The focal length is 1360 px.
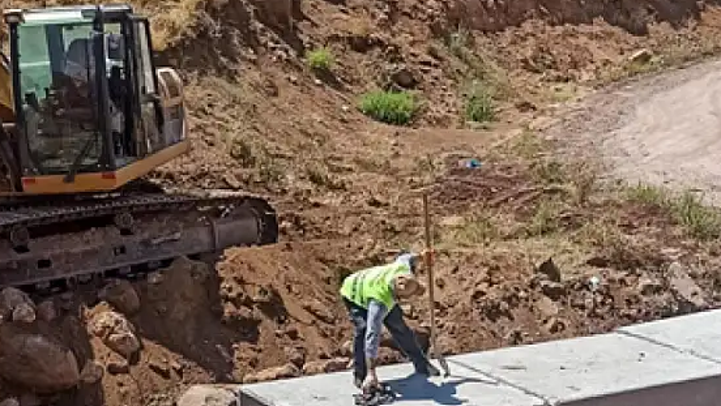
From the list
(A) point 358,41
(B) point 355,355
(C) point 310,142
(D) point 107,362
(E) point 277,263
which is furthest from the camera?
(A) point 358,41

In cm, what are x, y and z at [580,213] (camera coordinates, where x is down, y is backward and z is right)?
(14, -1780, 291)

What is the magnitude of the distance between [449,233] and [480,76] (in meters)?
9.94

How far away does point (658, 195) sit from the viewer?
1838cm

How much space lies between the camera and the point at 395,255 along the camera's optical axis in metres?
16.1

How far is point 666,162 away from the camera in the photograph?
2088cm

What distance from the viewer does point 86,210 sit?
541 inches

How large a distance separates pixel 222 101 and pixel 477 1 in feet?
30.8

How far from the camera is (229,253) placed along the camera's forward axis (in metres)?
14.6

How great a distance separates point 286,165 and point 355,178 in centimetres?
105

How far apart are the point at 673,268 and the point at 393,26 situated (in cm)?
1277

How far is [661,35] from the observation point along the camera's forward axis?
3140 cm

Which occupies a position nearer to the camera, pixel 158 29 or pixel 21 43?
pixel 21 43

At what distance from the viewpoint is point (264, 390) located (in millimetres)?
9677

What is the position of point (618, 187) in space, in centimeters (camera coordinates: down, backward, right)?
(-22, -1920, 369)

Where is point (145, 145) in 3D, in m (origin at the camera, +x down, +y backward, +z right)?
(-0.61, -14.48, -2.23)

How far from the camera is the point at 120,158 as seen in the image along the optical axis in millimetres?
14102

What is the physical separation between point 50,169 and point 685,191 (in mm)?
9221

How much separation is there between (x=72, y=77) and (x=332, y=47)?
39.2 ft

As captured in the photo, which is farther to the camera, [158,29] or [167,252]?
[158,29]

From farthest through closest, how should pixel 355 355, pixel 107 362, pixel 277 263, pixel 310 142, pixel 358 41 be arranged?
pixel 358 41 > pixel 310 142 > pixel 277 263 > pixel 107 362 > pixel 355 355

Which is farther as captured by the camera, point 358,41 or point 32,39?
point 358,41

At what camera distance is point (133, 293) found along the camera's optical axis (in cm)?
1318
